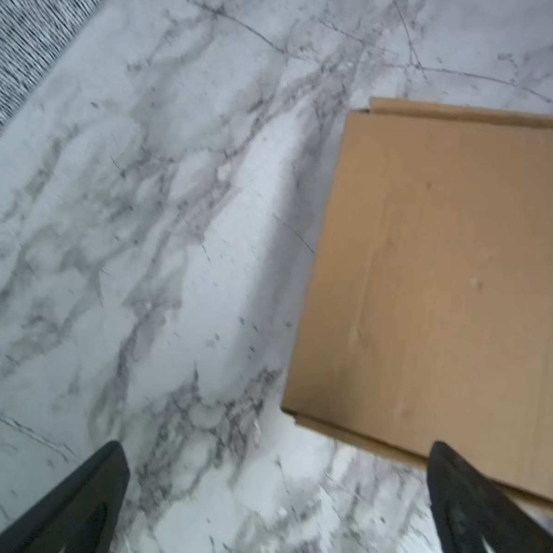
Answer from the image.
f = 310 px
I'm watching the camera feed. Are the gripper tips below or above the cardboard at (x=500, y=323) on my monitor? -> below
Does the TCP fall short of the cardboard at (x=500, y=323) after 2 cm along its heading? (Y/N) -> Y
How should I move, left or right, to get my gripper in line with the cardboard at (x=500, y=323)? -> right
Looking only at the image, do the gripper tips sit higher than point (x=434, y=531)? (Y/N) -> Y
